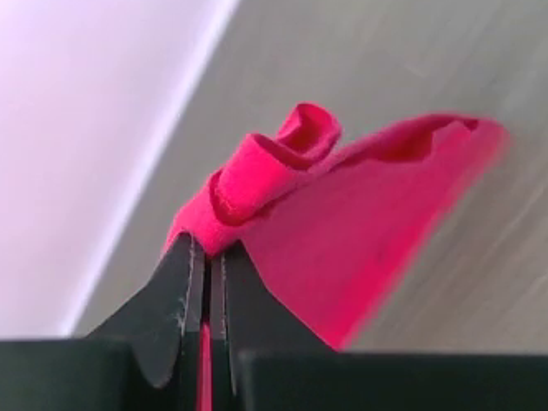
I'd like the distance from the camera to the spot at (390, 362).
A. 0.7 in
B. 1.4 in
B
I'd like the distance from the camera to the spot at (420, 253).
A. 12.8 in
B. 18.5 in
B
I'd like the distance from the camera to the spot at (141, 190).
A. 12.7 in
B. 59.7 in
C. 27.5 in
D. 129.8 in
C
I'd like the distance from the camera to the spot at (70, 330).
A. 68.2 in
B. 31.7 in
B
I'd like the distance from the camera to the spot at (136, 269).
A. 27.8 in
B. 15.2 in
A
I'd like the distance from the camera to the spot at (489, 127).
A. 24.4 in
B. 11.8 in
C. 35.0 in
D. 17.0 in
D
